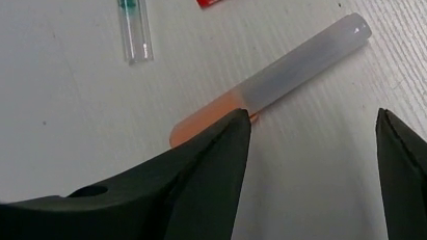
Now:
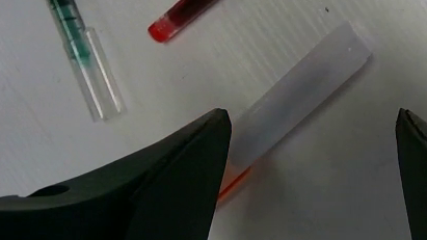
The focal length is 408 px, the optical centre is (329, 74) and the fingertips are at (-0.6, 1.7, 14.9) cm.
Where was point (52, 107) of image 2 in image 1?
[85, 46]
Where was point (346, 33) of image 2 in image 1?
[352, 22]
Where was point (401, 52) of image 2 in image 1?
[390, 43]
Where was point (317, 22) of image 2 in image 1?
[330, 12]
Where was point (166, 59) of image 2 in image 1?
[200, 21]
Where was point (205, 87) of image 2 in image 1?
[228, 49]
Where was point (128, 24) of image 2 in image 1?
out of view
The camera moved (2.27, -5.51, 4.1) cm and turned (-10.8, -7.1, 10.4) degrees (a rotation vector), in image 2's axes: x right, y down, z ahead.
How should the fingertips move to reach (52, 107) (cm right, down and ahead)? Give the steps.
In image 1: (85, 46)
Lens distortion: small
Corrected for the turn = (85, 46) rotated by (10.8, 7.1, -10.4) degrees = (137, 10)
Disparity in y = 10 - 107 = -97 px
Pixels from centre = 10 - 74 = -64 px
Depth = (focal length * move down - pixels from centre * move ahead) / disparity = (408 * (-5.51) - (-64) * 4.1) / (-97) = (-2248.08 - (-262.4)) / (-97) = -1985.68 / (-97) = 20.5 cm
Right of the camera: about -14.1 cm
Down from the camera: about 1.7 cm
Offset = (right, down, depth) - fingertips = (-14.1, 1.7, 20.5) - (-0.6, 1.7, 14.9) = (-13.5, 0.0, 5.6) cm
Would closing now pinch that exact spot? no
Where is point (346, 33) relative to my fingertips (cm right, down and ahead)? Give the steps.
In image 1: (352, 22)
Lens distortion: small
Corrected for the turn = (352, 22) rotated by (10.8, 7.1, -10.4) degrees = (388, -68)
Disparity in y = -68 - 33 = -101 px
Pixels from centre = -68 - 74 = -142 px
Depth = (focal length * move down - pixels from centre * move ahead) / disparity = (408 * (-5.51) - (-142) * 4.1) / (-101) = (-2248.08 - (-582.2)) / (-101) = -1665.88 / (-101) = 16.5 cm
Right of the camera = (x - centre x) * depth / focal length = (346 - 329) * 16.5 / 408 = 0.7 cm
Down from the camera = (y - centre y) * depth / focal length = (33 - 74) * 16.5 / 408 = -1.7 cm
Offset = (right, down, depth) - fingertips = (0.7, -1.7, 16.5) - (-0.6, 1.7, 14.9) = (1.3, -3.4, 1.6) cm
Would closing now pinch that exact spot? no
